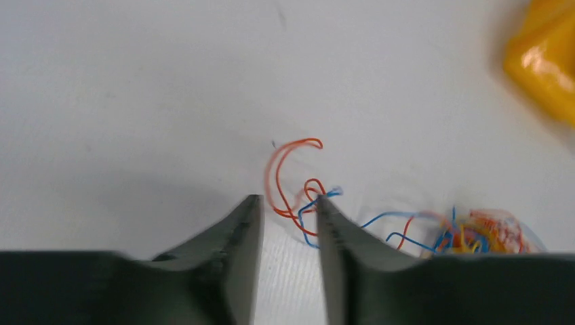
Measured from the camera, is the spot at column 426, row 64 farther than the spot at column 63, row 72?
Yep

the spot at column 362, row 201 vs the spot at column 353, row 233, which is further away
The spot at column 362, row 201

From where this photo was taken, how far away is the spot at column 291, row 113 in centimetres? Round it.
25 centimeters

